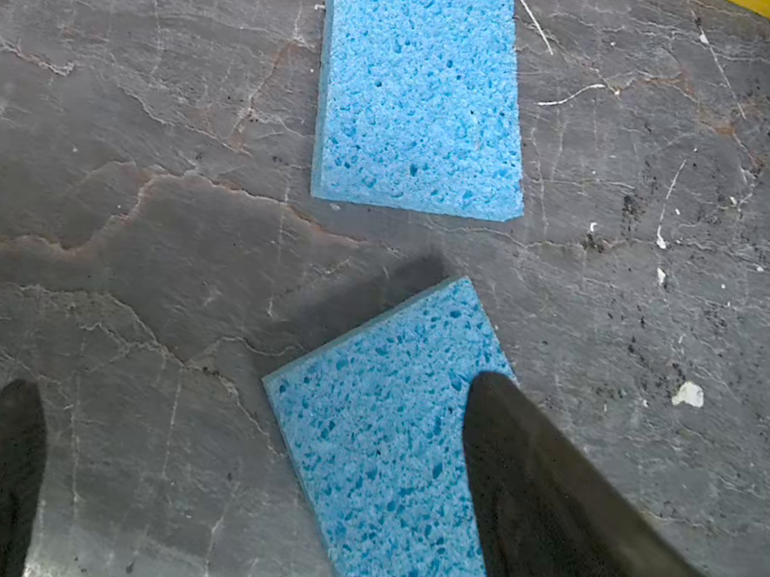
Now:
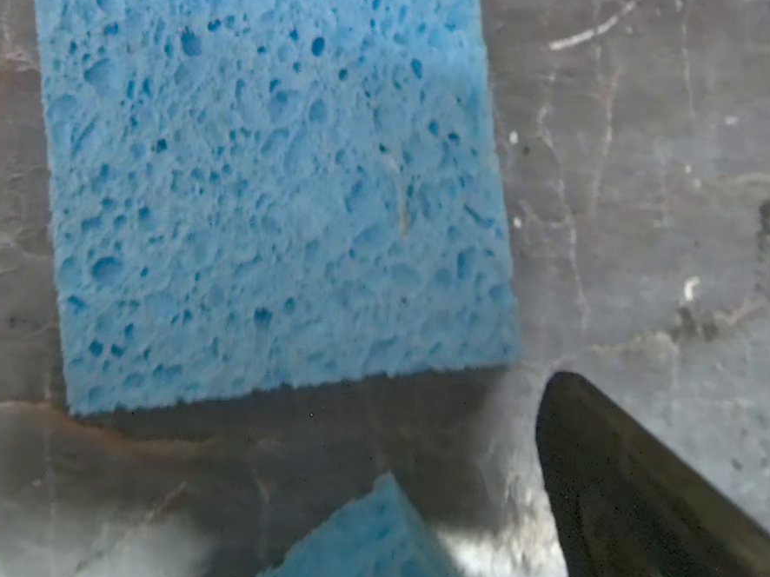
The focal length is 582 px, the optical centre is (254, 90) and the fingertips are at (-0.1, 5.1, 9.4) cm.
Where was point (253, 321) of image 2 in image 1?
[409, 170]
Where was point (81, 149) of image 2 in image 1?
[343, 75]
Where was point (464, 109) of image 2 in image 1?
[508, 105]
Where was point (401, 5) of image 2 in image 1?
[486, 58]
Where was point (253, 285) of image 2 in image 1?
[411, 154]
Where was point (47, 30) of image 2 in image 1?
[337, 23]
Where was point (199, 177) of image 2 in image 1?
[394, 103]
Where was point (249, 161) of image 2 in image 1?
[416, 102]
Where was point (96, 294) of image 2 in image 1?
[341, 138]
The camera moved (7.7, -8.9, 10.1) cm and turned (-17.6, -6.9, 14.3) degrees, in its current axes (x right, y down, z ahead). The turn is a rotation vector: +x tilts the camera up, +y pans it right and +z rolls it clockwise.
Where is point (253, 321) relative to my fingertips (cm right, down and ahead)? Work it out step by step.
Match in image 1: (409, 170)
Lens distortion: small
Without the rotation = (409, 170) rotated by (17.6, 6.9, -14.3) degrees = (483, -62)
Shift in y = -62 - 321 = -383 px
Pixels from centre = -62 - 90 = -152 px
Depth = (focal length × move down - pixels from centre × move ahead) / shift = (582 × (-8.9) - (-152) × 10.1) / (-383) = (-5179.8 - (-1535.2)) / (-383) = -3644.6 / (-383) = 9.5 cm
Right of the camera ≈ 0.0 cm
Down from the camera ≈ 3.5 cm
From the fingertips = (right, down, depth) - fingertips = (0.0, 3.5, 9.5) - (-0.1, 5.1, 9.4) = (0.1, -1.6, 0.1) cm
Between the fingers? maybe
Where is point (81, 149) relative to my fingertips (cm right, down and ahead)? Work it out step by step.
Match in image 1: (343, 75)
Lens distortion: small
Without the rotation = (343, 75) rotated by (17.6, 6.9, -14.3) degrees = (394, -146)
Shift in x = 394 - 81 = 313 px
Pixels from centre = 394 - 254 = 140 px
Depth = (focal length × move right - pixels from centre × move ahead) / shift = (582 × 7.7 - 140 × 10.1) / 313 = (4481.4 - 1414) / 313 = 3067.4 / 313 = 9.8 cm
Right of the camera = (x - centre x) × depth / focal length = (81 - 254) × 9.8 / 582 = -2.9 cm
Down from the camera = (y - centre y) × depth / focal length = (149 - 90) × 9.8 / 582 = 1.0 cm
From the fingertips = (right, down, depth) - fingertips = (-2.9, 1.0, 9.8) - (-0.1, 5.1, 9.4) = (-2.8, -4.1, 0.4) cm
Between the fingers? no
